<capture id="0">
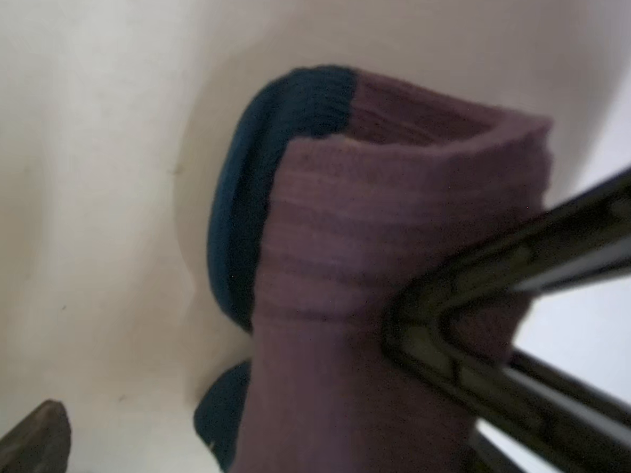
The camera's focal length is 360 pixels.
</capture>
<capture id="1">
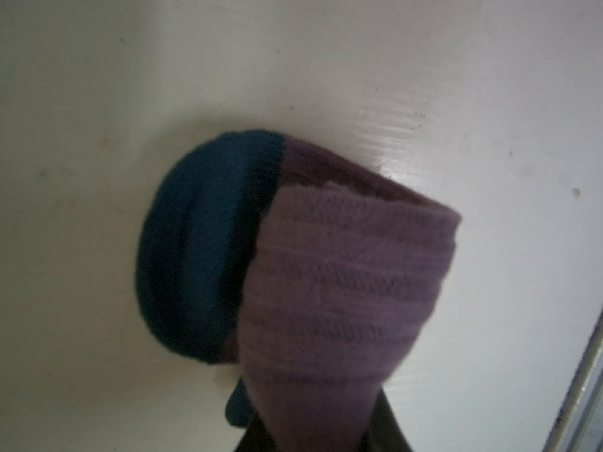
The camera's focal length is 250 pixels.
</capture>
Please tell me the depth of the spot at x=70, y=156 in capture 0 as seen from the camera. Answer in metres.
I'd estimate 0.086 metres.
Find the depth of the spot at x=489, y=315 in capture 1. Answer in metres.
Roughly 0.117 metres from the viewpoint.
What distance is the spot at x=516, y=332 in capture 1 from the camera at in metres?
Around 0.123 metres.
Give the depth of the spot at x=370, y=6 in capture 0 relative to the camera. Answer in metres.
That's 0.099 metres.
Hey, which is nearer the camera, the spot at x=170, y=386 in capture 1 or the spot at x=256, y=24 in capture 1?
The closer one is the spot at x=256, y=24 in capture 1.
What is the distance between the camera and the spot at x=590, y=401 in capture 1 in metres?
Looks like 0.145 metres.
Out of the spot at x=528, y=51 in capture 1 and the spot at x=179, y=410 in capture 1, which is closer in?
The spot at x=528, y=51 in capture 1 is the nearer one.
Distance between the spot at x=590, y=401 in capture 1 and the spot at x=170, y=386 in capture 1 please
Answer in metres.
Somewhere around 0.245 metres.
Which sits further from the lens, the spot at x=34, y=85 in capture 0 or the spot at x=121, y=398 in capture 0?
That would be the spot at x=121, y=398 in capture 0.
